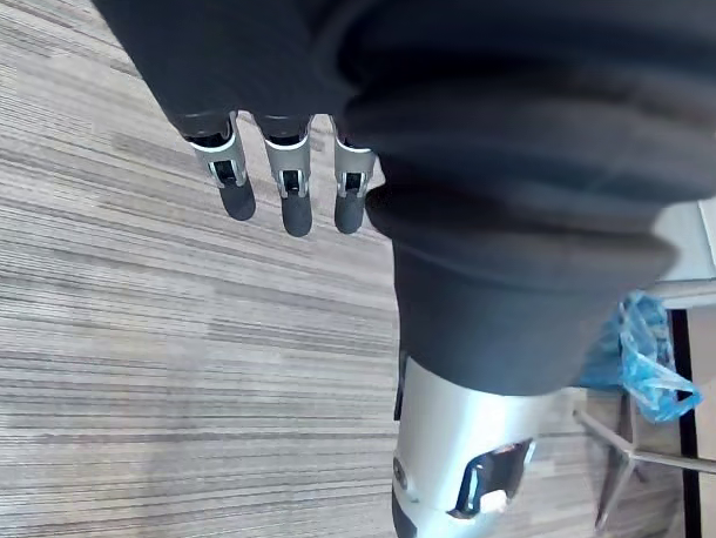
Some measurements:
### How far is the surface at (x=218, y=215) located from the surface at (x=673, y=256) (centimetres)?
The distance is about 55.2 cm.

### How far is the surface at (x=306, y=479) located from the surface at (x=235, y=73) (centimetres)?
The distance is about 58.5 cm.

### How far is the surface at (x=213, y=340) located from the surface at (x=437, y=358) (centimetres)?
The distance is about 50.2 cm.

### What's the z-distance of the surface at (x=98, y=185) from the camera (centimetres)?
Maybe 47.0 cm.

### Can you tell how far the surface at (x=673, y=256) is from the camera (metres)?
About 0.068 m.

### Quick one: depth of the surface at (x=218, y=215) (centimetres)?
54.2 cm or so.

